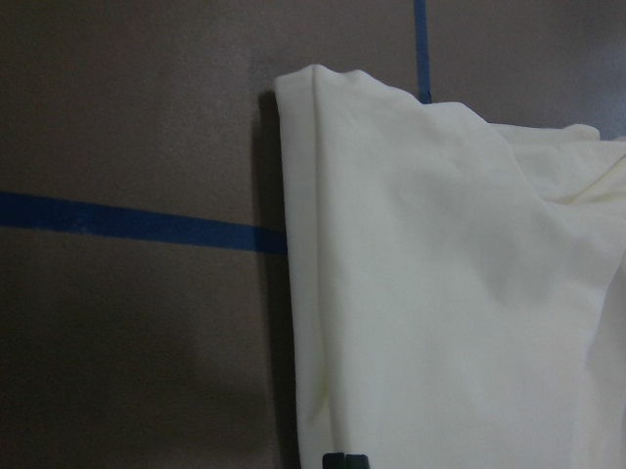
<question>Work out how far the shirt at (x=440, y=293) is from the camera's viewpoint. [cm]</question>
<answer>22.6 centimetres</answer>
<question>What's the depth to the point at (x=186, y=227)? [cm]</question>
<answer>16.2 centimetres</answer>
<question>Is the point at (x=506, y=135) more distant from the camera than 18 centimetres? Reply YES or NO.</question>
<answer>YES</answer>
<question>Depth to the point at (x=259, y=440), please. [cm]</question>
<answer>16.7 centimetres</answer>
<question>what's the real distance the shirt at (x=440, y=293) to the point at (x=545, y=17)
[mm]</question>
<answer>267 millimetres</answer>
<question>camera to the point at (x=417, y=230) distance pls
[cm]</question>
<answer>22.0 centimetres</answer>
